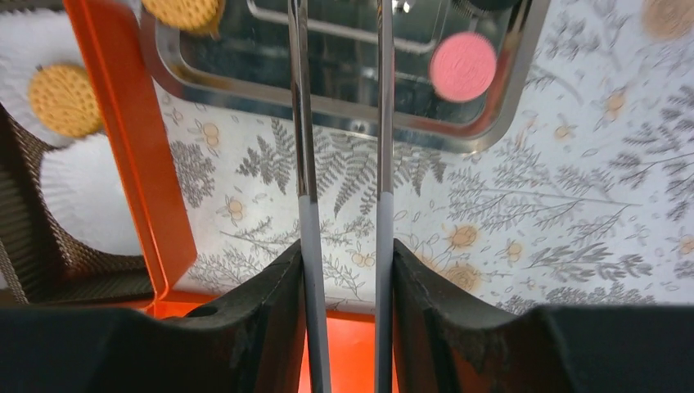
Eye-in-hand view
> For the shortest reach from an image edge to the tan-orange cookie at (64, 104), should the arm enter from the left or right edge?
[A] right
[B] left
[B] left
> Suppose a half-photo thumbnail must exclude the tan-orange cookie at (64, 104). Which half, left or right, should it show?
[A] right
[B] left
[A] right
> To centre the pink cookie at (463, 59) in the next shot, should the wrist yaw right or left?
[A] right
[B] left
[A] right
